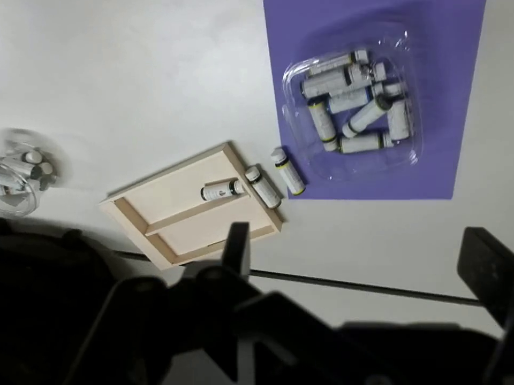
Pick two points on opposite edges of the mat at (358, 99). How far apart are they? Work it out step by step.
True size: about 26.1 cm
Opposite edges: (275, 99), (468, 99)
Size in the image = 468 - 275 = 193 px
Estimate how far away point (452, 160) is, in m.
0.579
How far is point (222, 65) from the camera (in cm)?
54.7
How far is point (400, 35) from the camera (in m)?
0.488
